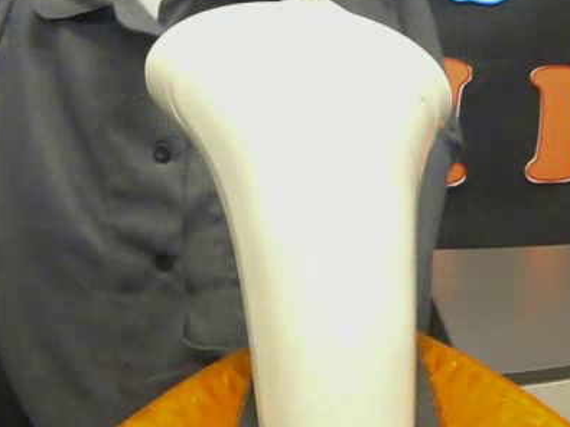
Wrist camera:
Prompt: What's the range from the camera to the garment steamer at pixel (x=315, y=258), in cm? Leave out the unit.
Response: 10.6

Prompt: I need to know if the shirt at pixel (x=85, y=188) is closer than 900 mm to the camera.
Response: yes

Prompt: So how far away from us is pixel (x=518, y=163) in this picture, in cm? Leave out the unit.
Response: 103.7

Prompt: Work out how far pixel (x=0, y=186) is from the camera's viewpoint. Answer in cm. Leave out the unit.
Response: 36.0

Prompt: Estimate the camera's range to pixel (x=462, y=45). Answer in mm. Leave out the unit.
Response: 975

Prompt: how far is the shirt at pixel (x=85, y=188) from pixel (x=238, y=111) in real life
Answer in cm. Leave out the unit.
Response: 29.9

